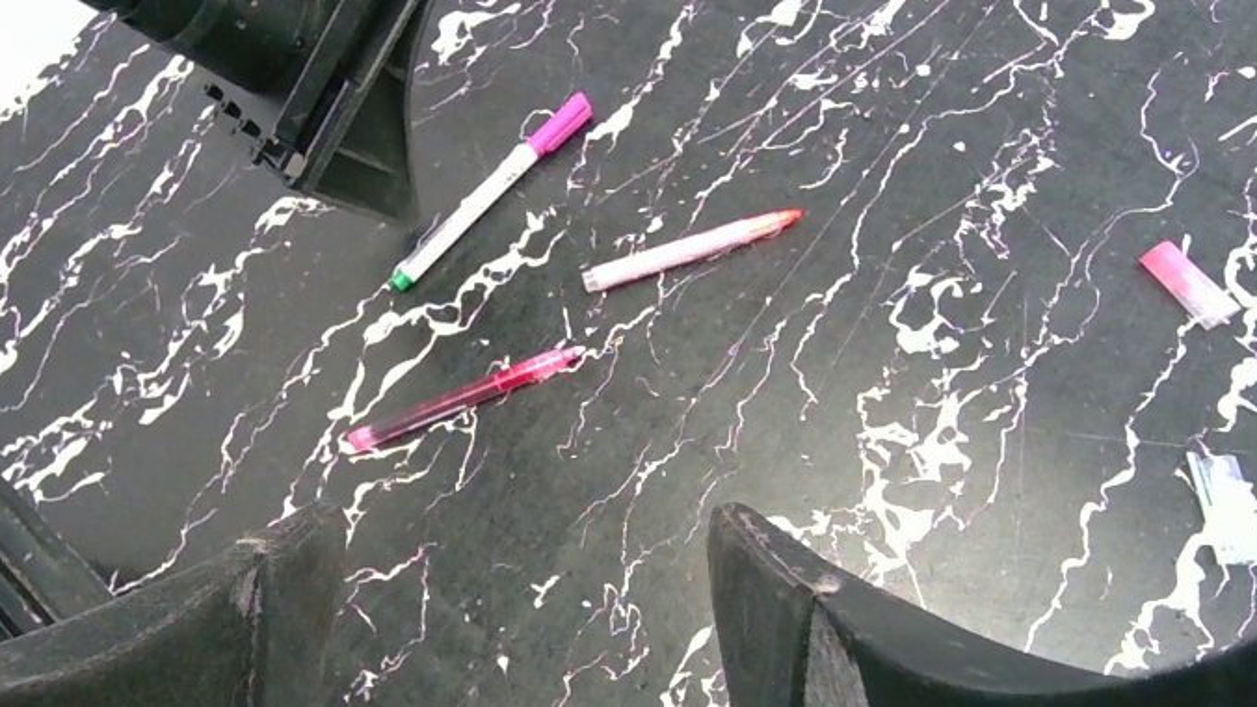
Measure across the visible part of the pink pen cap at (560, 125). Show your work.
Physical span ≈ 3.9 cm
Edge pixels: (533, 150), (589, 101)
Apparent span = √((589 - 533)² + (150 - 101)²) = 74 px
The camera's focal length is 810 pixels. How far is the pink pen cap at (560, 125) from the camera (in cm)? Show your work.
Depth = focal length × physical span / apparent span = 810 × 3.9 / 74 = 42.7 cm
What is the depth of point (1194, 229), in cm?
34.1
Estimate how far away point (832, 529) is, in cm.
33.1
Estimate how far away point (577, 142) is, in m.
0.43
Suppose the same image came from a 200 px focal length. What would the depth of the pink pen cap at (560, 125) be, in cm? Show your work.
Depth = focal length × physical span / apparent span = 200 × 3.9 / 74 = 10.5 cm
